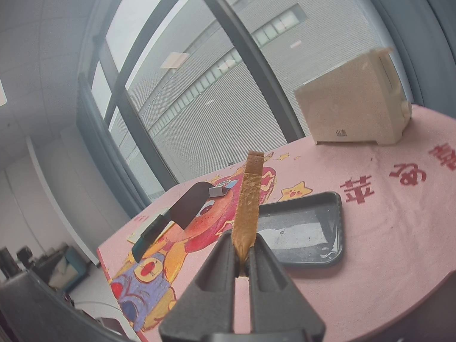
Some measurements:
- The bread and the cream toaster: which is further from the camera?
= cream toaster
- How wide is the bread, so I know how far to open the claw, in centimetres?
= 1.2
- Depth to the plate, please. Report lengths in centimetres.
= 18.0
